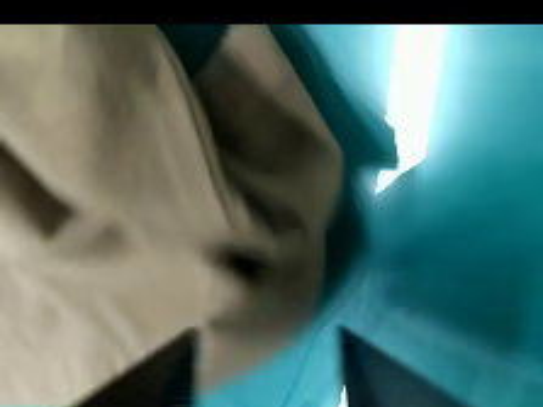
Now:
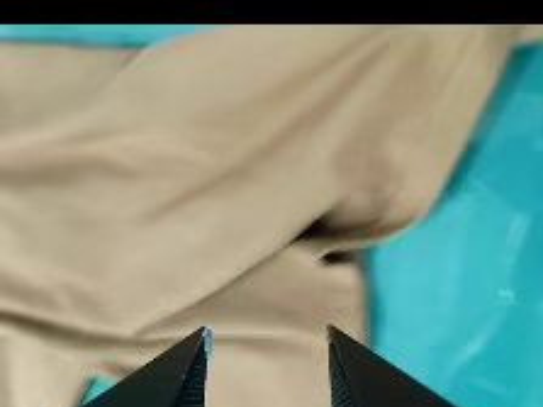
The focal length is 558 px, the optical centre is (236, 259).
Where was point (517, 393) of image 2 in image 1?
out of view
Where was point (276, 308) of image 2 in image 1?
out of view
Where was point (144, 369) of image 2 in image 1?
on the gripper
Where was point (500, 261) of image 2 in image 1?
out of view
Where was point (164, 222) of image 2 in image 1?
out of view
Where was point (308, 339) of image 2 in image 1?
out of view
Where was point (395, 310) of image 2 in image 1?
out of view
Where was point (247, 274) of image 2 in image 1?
out of view
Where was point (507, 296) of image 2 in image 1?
out of view
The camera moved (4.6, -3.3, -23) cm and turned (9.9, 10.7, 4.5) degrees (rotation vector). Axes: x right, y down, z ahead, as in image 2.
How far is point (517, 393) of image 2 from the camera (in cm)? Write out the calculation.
In image 1: out of view, so can't triangulate
Depth ≈ 33.4 cm
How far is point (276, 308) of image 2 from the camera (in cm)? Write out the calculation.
In image 1: out of view, so can't triangulate
Depth ≈ 38.5 cm
